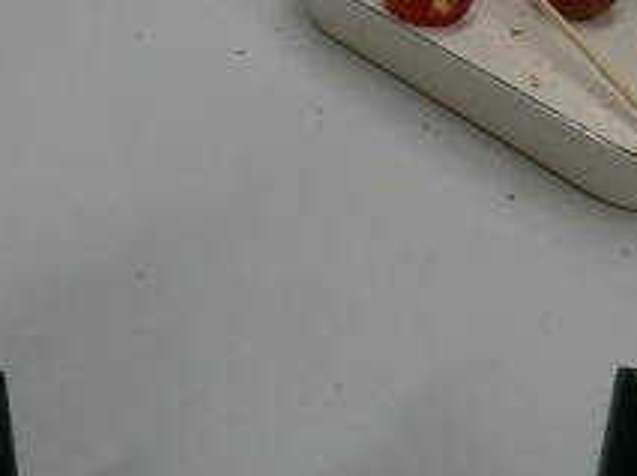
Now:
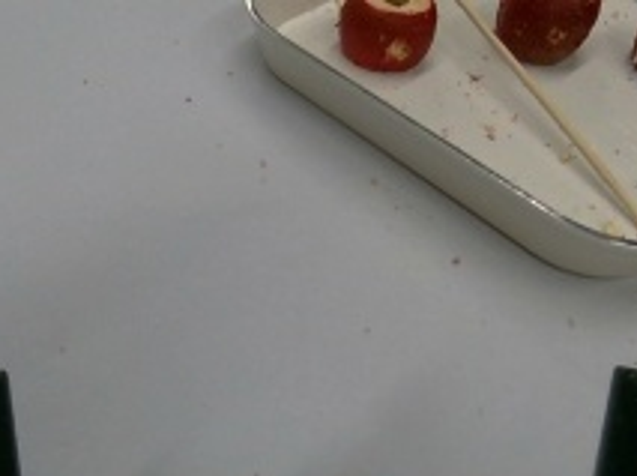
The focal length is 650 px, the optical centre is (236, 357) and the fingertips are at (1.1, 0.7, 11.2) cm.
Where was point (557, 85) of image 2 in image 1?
[596, 38]
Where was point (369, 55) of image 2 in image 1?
[413, 11]
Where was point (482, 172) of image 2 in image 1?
[539, 106]
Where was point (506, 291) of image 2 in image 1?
[560, 224]
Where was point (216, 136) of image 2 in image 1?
[270, 84]
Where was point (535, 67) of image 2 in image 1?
[575, 22]
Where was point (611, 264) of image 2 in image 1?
out of view
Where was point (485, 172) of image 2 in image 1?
[539, 106]
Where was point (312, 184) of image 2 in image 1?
[366, 127]
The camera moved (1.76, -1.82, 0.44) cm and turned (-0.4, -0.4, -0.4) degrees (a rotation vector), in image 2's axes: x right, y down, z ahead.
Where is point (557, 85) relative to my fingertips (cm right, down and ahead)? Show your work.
Same point in image 1: (596, 38)
Lens distortion: small
Corrected for the turn = (596, 38) rotated by (0.4, 0.4, 0.4) degrees = (605, 34)
Parallax in y = 34 - 85 = -51 px
Pixels from centre = 34 - 357 = -323 px
Depth = (focal length · move down - pixels from centre · move ahead) / parallax = (650 · (-1.82) - (-323) · 0.44) / (-51) = (-1183 - (-142.12)) / (-51) = -1040.88 / (-51) = 20.4 cm
Right of the camera = (x - centre x) · depth / focal length = (557 - 236) · 20.4 / 650 = 10.1 cm
Down from the camera = (y - centre y) · depth / focal length = (85 - 357) · 20.4 / 650 = -8.5 cm
From the fingertips = (right, down, depth) - fingertips = (10.1, -8.5, 20.4) - (1.1, 0.7, 11.2) = (9.0, -9.2, 9.2) cm
If I closed now, would that point be between the fingertips? no
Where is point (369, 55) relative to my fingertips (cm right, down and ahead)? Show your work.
Same point in image 1: (413, 11)
Lens distortion: small
Corrected for the turn = (413, 11) rotated by (0.4, 0.4, 0.4) degrees = (421, 6)
Parallax in x = 421 - 369 = 52 px
Pixels from centre = 421 - 236 = 185 px
Depth = (focal length · move right - pixels from centre · move ahead) / parallax = (650 · 1.76 - 185 · 0.44) / 52 = (1144 - 81.4) / 52 = 1062.6 / 52 = 20.4 cm
Right of the camera = (x - centre x) · depth / focal length = (369 - 236) · 20.4 / 650 = 4.2 cm
Down from the camera = (y - centre y) · depth / focal length = (55 - 357) · 20.4 / 650 = -9.5 cm
From the fingertips = (right, down, depth) - fingertips = (4.2, -9.5, 20.4) - (1.1, 0.7, 11.2) = (3.1, -10.2, 9.2) cm
If I closed now, would that point be between the fingertips? no
